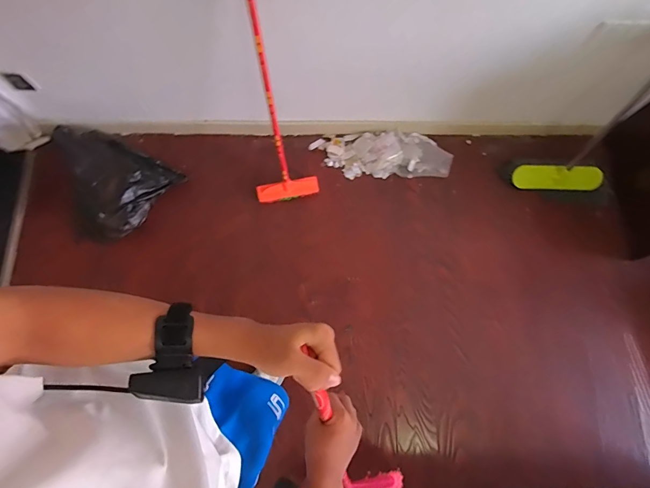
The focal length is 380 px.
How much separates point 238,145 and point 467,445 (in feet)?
4.838

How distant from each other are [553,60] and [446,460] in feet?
4.790

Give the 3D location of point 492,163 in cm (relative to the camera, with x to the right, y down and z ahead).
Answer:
(73.5, -35.2, 165.9)

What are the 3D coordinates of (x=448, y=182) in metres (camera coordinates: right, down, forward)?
(0.536, -0.266, 1.639)

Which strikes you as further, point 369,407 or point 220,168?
point 220,168

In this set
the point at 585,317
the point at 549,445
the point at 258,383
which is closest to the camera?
the point at 258,383

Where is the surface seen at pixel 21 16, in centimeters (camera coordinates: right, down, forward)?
(-98.8, -74.0, 123.3)

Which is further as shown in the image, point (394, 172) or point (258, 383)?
point (394, 172)

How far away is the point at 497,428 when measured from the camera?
4.418 ft

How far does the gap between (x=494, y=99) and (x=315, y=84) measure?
0.738 metres

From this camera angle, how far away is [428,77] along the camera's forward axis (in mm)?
1556

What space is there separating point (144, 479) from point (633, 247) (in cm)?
184.0

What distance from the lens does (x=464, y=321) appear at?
1425 mm

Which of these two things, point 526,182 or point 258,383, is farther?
point 526,182

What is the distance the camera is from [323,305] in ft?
4.956

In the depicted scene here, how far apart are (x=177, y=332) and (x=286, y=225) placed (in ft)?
3.958

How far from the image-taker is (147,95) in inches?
62.30

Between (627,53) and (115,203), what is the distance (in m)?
1.846

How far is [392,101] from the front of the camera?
1639 mm

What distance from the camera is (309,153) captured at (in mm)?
1676

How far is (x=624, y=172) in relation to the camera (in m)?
1.542

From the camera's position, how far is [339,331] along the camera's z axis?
1493mm

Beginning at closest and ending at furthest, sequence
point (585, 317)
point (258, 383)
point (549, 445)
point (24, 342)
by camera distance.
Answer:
point (24, 342) < point (258, 383) < point (549, 445) < point (585, 317)
